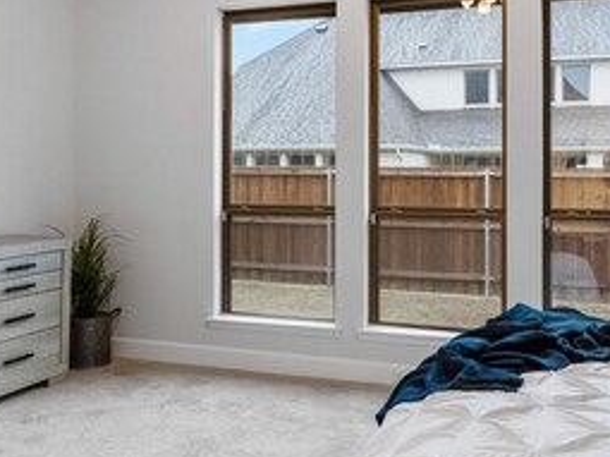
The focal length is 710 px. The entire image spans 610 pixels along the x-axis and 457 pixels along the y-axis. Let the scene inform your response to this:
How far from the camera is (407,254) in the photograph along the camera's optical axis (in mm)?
4318

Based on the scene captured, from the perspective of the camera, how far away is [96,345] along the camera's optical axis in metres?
4.64

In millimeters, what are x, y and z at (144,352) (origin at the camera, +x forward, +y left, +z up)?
(4839, 1048, -815)

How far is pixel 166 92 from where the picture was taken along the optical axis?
4.70 m

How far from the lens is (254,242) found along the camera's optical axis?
4682 mm

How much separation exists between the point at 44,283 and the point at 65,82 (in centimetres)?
151

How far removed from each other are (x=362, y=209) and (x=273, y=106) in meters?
0.92

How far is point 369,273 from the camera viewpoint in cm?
433

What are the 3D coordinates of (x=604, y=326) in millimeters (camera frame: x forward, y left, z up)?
(2484, -1068, -346)

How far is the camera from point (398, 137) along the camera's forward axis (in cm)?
428

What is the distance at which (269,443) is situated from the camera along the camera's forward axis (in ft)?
10.7

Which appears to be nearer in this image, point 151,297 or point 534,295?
point 534,295

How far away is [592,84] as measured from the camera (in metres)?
3.82

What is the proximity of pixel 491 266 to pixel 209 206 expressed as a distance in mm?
1821

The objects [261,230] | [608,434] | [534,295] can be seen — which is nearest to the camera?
[608,434]

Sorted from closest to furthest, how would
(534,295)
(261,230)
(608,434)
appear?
(608,434)
(534,295)
(261,230)

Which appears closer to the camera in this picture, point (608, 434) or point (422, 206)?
point (608, 434)

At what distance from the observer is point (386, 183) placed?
4320 mm

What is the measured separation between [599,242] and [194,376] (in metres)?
2.50

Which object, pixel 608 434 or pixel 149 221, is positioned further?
pixel 149 221

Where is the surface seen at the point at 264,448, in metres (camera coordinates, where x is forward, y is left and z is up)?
(3.21, 0.17, -0.97)

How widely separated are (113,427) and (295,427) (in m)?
0.87

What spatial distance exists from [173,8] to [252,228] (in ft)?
5.01
